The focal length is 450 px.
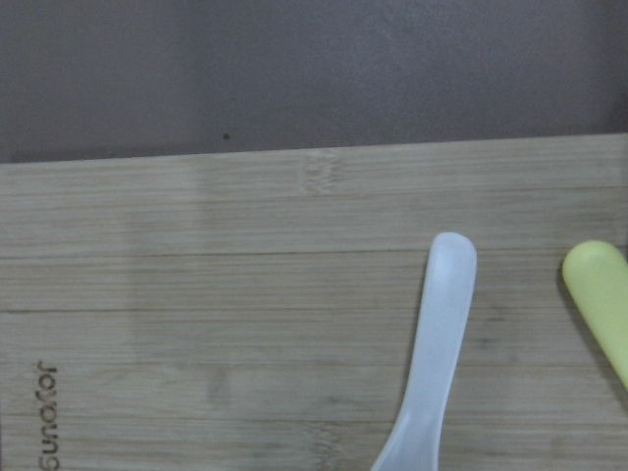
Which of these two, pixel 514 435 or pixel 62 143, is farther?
pixel 62 143

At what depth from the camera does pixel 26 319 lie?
194 mm

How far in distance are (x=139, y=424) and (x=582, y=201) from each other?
0.648 ft

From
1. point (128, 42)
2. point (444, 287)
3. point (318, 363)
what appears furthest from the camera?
point (128, 42)

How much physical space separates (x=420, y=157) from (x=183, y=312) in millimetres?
114

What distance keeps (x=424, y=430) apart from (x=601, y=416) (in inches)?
2.73

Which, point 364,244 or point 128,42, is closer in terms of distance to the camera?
point 364,244

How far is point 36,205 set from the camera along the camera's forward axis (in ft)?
0.637

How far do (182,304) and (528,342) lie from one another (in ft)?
0.451

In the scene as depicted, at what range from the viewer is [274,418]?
184mm

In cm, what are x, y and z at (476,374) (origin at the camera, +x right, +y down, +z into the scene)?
(6.2, 5.4, 17.5)

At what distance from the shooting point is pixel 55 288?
0.193 m

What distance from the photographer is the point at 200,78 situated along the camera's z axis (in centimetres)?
20.0

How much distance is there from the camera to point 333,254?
0.180 metres

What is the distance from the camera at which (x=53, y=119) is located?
0.207 metres

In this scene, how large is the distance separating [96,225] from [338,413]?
0.127 meters

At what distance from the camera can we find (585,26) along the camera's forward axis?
7.20 inches

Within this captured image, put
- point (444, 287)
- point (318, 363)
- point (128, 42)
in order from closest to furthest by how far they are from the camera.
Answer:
point (444, 287) → point (318, 363) → point (128, 42)

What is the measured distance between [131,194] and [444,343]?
0.138 m

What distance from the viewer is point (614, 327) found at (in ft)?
0.530

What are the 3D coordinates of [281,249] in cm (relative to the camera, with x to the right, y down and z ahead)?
(-1.4, 0.6, 18.3)

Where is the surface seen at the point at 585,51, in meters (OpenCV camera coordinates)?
(0.109, -0.074, 0.183)
